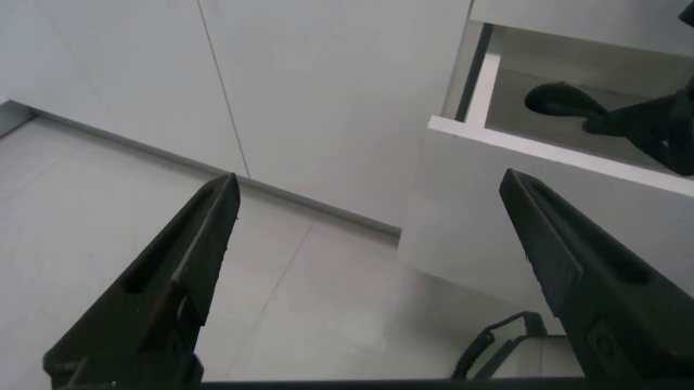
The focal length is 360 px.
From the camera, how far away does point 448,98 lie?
49.4 centimetres

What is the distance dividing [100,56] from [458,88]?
0.683m

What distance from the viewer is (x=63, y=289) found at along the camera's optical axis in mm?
756

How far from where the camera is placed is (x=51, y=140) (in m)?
1.031

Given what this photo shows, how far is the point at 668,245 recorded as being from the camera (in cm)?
27.6

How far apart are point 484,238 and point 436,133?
0.129m

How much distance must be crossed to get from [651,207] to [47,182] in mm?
1199

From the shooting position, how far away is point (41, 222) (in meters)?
0.862

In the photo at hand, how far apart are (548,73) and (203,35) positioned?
585 millimetres

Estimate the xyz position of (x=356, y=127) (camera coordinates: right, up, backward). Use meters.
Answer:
(0.025, 0.111, -0.589)

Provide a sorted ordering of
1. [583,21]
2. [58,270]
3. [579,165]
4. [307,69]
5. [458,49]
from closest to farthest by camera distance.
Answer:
[579,165]
[583,21]
[458,49]
[307,69]
[58,270]

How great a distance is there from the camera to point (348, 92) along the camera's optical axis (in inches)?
21.52

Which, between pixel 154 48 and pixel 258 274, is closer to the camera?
pixel 154 48

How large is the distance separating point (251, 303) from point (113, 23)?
1.896ft

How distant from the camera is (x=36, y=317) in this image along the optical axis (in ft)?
2.359

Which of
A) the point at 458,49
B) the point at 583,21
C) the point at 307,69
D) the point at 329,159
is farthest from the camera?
the point at 329,159

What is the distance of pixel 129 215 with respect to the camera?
2.870 ft

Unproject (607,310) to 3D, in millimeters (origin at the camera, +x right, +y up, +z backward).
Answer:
(60, -26, -79)

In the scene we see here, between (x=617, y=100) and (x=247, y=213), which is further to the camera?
(x=247, y=213)

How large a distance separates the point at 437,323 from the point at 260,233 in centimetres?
43.7

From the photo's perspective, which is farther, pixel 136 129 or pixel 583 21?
pixel 136 129

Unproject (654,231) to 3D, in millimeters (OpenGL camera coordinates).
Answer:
(242, -28, -273)

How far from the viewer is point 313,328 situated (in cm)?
71.0
